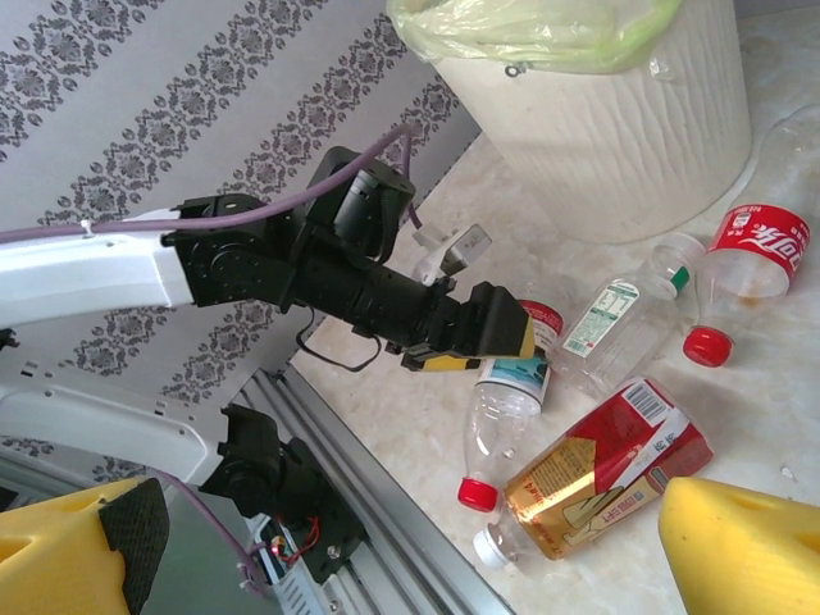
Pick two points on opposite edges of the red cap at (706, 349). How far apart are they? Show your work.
Real span ≈ 2.7 cm
Opposite edges: (700, 362), (716, 329)
Span in the image = √((716 − 700)² + (362 − 329)²) = 37 px
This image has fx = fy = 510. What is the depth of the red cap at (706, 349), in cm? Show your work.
Depth = focal length × real span ÷ span in the image = 510 × 2.7 ÷ 37 = 37.2 cm
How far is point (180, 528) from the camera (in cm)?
71.5
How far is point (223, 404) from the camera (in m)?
0.830
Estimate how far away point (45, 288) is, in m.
0.341
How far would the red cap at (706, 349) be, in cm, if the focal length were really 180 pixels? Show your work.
Depth = focal length × real span ÷ span in the image = 180 × 2.7 ÷ 37 = 13.1 cm
